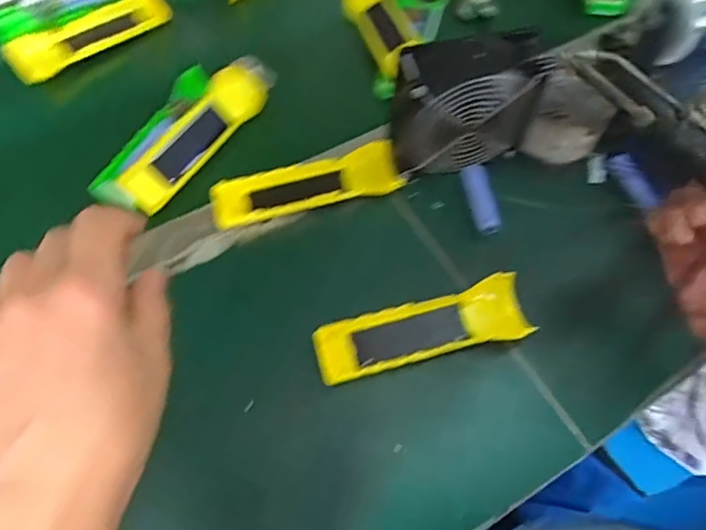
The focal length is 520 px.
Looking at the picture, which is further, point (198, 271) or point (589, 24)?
point (589, 24)

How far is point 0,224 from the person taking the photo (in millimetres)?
619

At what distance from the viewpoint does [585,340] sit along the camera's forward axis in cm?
45.4

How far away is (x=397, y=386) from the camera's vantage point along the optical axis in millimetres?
462

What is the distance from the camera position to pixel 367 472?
1.544ft

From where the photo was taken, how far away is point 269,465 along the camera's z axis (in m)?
0.472

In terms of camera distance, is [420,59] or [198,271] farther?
[198,271]

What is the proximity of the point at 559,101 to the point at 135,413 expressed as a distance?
464 millimetres

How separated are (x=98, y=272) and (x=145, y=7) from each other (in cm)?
48.4

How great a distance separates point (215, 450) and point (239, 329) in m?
0.113

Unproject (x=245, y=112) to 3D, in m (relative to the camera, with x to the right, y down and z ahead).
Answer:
(-0.105, -0.148, 0.502)

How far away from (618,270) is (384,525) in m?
0.310

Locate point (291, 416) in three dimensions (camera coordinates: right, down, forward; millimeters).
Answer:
(-57, 139, 475)

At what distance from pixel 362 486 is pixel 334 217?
0.804 ft

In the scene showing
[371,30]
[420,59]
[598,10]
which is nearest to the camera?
[420,59]

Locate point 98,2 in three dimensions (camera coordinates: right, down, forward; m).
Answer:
(-0.296, -0.305, 0.601)

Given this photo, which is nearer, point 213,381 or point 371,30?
point 213,381

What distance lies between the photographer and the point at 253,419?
0.474m

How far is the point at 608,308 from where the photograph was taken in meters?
0.452

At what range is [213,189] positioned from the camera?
448mm

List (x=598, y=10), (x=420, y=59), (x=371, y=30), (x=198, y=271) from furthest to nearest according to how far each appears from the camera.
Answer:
(x=598, y=10), (x=371, y=30), (x=198, y=271), (x=420, y=59)

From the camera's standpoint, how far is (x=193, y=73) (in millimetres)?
502

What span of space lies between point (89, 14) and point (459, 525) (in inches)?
25.69
